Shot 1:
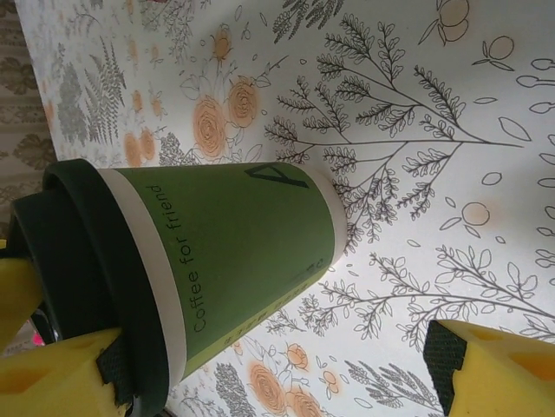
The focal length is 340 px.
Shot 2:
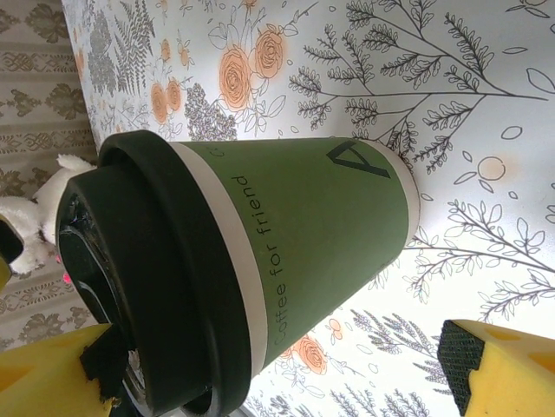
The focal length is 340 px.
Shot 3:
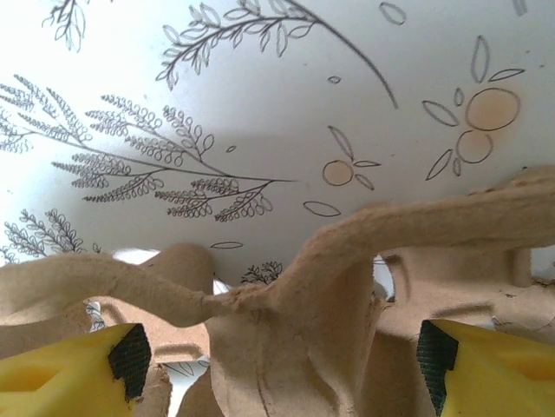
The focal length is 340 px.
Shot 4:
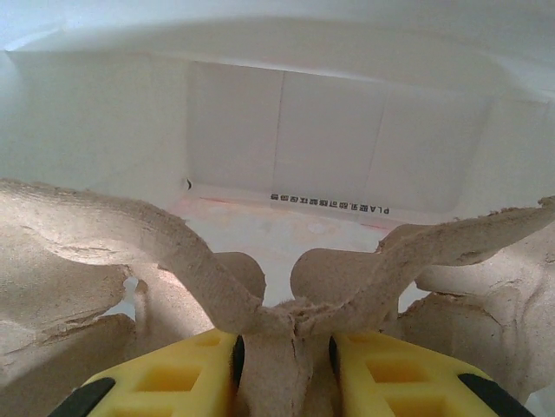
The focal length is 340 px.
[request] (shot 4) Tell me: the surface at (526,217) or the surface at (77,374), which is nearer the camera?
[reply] surface at (526,217)
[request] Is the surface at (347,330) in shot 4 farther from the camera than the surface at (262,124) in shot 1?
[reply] No.
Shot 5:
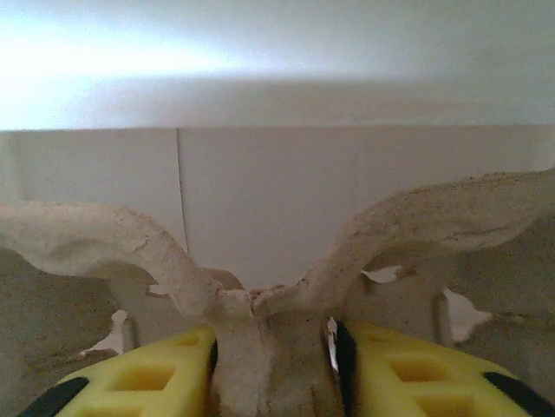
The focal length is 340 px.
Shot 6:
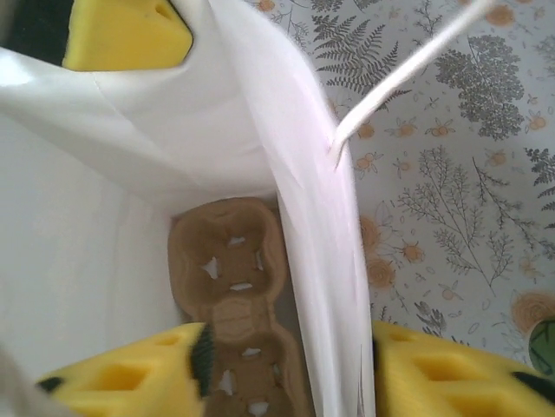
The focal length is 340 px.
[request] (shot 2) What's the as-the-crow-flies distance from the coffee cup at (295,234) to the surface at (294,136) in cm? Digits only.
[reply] 11.9
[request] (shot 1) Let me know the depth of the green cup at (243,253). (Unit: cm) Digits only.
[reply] 11.0
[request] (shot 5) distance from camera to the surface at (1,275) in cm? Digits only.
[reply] 8.3
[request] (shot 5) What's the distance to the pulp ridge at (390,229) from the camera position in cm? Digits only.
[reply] 6.9
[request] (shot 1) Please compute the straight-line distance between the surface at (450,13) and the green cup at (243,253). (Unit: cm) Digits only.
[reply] 10.7
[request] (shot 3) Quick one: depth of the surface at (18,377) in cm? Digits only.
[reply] 6.7
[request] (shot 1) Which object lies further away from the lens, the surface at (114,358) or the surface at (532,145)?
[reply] surface at (532,145)
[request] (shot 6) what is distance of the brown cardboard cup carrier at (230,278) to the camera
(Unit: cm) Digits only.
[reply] 33.7
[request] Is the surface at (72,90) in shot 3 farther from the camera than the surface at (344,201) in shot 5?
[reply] No.
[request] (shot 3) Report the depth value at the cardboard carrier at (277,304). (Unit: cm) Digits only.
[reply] 9.0
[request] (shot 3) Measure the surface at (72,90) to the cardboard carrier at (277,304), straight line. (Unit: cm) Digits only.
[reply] 8.3
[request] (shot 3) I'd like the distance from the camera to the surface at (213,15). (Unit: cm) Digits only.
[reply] 8.4
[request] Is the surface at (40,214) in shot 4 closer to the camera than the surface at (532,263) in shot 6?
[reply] Yes.
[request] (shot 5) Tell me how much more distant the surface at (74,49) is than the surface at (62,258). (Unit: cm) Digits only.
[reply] 5.4
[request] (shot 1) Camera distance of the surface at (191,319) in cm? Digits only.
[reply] 9.6
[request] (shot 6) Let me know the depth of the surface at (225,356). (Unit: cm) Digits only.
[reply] 30.3
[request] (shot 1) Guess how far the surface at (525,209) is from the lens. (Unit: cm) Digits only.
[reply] 11.0
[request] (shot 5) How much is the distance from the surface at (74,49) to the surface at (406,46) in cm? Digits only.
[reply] 12.3
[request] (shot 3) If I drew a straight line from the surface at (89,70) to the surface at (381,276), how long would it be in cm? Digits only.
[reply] 10.7
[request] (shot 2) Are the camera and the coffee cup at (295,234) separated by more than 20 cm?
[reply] No.
